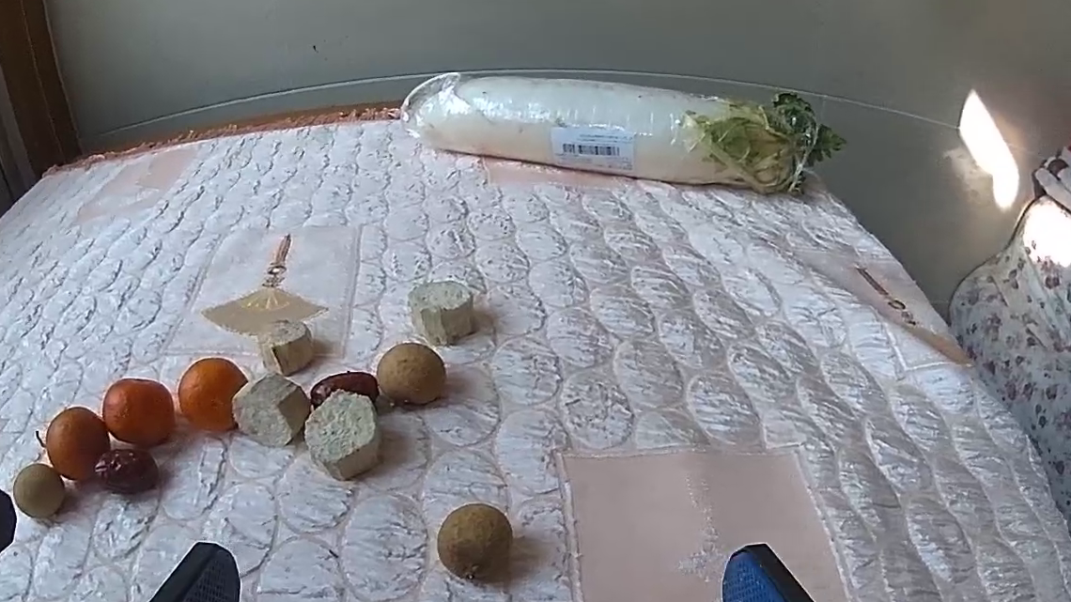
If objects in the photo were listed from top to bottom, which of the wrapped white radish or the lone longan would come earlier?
the wrapped white radish
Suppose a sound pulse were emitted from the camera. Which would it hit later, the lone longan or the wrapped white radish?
the wrapped white radish
